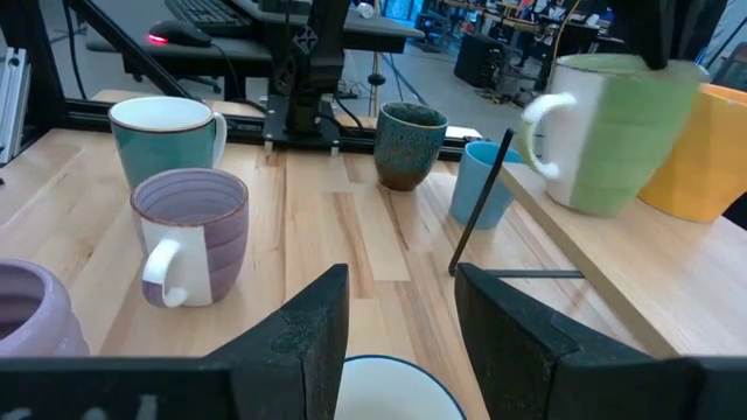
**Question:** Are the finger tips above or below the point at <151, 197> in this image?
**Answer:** below

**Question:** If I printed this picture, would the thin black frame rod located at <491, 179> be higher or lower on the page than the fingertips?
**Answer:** higher

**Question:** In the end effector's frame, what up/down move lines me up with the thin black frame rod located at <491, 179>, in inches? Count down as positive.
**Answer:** 1.7

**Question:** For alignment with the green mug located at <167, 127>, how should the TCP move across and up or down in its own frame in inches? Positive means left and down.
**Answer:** 8.1, -0.2

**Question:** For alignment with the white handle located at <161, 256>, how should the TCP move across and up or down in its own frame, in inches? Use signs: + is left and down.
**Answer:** 6.2, 2.6

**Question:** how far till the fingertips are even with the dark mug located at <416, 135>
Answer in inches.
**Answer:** 16.4

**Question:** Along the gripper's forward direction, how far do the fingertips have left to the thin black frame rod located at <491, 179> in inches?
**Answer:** 10.1

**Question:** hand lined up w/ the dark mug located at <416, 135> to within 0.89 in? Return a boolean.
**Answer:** false

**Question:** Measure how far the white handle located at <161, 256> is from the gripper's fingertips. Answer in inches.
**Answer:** 8.8

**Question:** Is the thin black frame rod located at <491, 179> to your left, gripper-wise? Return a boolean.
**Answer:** false

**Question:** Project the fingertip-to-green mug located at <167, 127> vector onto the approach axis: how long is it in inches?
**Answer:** 10.6

